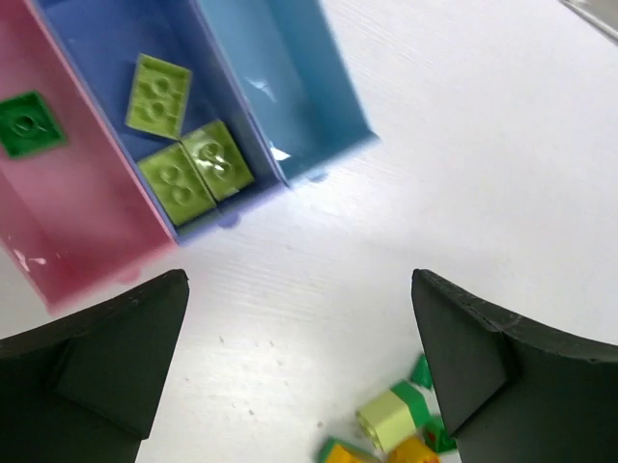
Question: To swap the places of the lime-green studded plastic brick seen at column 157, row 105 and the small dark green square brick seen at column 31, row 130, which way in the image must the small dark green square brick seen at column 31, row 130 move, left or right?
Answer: Right.

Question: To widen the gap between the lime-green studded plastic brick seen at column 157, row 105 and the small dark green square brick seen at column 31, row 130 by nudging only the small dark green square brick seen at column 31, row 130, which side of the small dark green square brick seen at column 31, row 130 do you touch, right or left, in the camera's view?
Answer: Right.

